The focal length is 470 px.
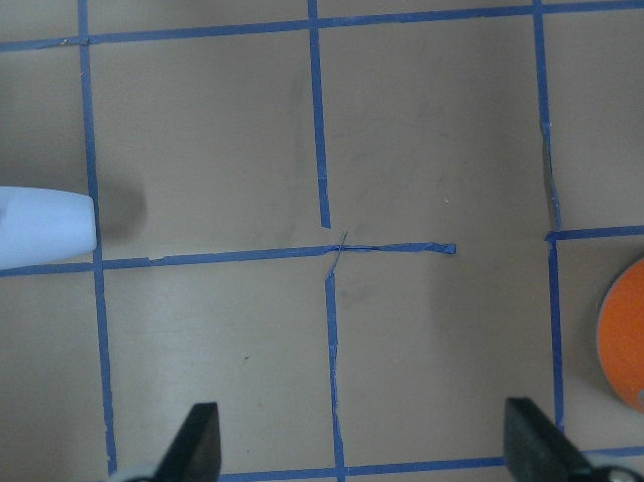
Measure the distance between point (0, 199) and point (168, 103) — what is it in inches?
7.27

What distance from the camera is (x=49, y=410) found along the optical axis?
1.639 feet

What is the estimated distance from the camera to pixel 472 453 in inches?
19.52

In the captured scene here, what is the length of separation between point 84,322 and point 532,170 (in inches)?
19.70

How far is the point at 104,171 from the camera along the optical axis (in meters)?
0.496

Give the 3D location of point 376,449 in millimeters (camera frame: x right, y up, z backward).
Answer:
(57, -221, -496)

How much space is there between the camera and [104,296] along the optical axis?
0.498 m

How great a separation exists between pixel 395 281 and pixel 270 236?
140 millimetres

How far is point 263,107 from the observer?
494 mm

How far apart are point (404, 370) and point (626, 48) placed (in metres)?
0.412

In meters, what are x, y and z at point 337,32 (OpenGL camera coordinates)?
(0.016, 0.219, -0.492)

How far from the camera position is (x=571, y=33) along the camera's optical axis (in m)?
0.490

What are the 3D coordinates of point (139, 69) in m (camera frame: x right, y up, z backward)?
(-0.192, 0.181, -0.494)

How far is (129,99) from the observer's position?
495 mm

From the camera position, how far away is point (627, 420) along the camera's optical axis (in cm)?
49.3

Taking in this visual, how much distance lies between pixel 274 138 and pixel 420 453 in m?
0.368

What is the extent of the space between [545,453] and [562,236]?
42.8 cm

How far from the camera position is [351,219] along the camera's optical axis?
0.494m
